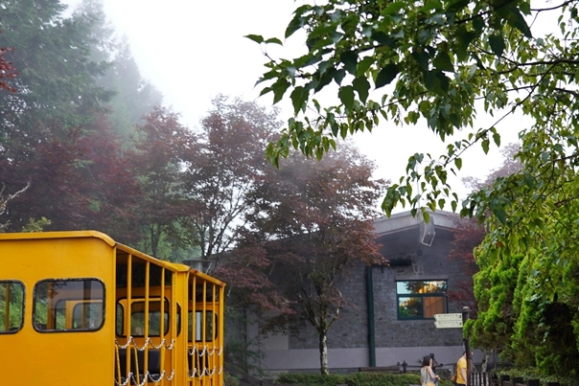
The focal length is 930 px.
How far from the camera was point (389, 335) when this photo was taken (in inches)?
1167

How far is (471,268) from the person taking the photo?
2894cm

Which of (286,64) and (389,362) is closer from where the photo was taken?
(286,64)

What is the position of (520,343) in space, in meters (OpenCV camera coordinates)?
(3.53, 2.30, 13.96)

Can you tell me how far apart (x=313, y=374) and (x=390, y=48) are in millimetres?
23011

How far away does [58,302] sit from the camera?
974cm

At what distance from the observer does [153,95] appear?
75.6 meters

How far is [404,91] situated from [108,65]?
130 feet

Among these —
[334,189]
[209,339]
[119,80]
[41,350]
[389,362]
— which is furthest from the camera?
[119,80]

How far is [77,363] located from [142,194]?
55.2ft

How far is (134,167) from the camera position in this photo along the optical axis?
26368mm

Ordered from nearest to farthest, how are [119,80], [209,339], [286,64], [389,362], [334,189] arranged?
1. [286,64]
2. [209,339]
3. [334,189]
4. [389,362]
5. [119,80]

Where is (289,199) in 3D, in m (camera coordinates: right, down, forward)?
(-0.01, 0.18, 24.78)

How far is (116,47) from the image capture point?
255 ft

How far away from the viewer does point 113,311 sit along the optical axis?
9480 millimetres

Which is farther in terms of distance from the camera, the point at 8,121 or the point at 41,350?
the point at 8,121

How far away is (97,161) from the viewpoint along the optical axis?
29.7 metres

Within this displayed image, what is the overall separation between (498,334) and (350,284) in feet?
44.9

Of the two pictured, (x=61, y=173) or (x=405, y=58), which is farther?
(x=61, y=173)

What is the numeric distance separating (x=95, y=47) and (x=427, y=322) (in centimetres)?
4777

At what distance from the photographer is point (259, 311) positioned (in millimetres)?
25298

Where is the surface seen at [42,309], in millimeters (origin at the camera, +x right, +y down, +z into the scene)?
(-2517, 1197, 9580)

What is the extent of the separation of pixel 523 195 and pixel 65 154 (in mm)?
20096
